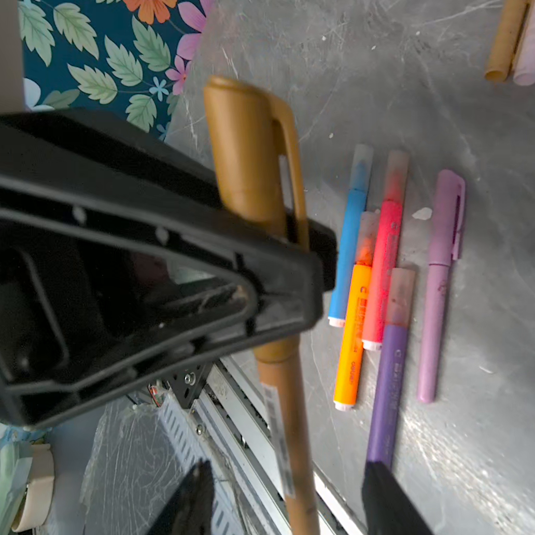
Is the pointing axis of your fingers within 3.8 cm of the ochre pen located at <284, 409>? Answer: yes
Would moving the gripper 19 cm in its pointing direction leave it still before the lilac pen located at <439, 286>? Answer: no
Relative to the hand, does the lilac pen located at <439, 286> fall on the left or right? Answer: right
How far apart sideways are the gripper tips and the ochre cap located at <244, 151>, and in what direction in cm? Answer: left 0.6 cm
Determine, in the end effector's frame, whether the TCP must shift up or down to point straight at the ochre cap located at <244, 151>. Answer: up
